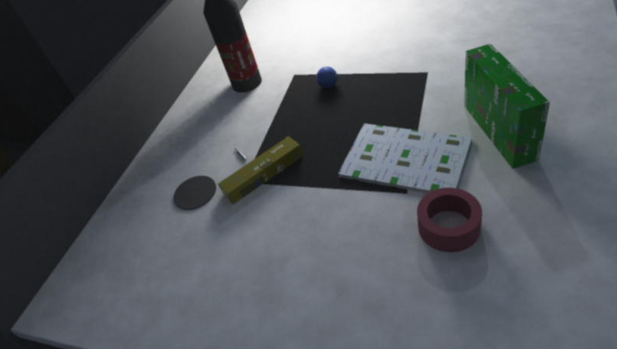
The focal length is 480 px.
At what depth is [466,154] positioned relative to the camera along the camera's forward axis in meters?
0.99

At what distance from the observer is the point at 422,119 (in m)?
1.10

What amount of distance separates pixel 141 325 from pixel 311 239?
351 mm

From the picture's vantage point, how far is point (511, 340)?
0.72m

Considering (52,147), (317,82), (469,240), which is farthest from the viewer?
(317,82)

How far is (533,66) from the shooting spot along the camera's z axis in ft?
3.78

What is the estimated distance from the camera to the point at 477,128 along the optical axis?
104.4cm

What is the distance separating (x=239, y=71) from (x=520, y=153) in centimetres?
73.5

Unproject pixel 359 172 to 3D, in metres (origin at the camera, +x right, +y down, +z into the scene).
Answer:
(0.108, -0.004, 1.012)

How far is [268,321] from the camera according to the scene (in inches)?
32.55

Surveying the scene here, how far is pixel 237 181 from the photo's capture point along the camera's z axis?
3.382 feet

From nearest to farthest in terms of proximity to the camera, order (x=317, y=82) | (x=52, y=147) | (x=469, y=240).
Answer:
(x=469, y=240) → (x=52, y=147) → (x=317, y=82)

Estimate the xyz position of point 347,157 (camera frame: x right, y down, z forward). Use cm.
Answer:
(8.7, -3.7, 105.0)

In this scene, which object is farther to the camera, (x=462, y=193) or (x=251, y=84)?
(x=251, y=84)

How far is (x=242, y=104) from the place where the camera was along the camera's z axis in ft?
4.24

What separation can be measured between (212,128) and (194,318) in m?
0.54

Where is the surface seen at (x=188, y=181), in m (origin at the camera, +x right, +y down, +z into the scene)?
(-0.282, 0.017, 1.115)

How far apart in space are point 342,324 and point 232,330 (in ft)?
0.64

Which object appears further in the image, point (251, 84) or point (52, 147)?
point (251, 84)

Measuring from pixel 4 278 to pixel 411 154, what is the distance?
2.776ft

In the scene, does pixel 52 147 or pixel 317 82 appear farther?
pixel 317 82

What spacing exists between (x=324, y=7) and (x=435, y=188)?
2.907 ft

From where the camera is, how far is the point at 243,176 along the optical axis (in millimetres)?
1039
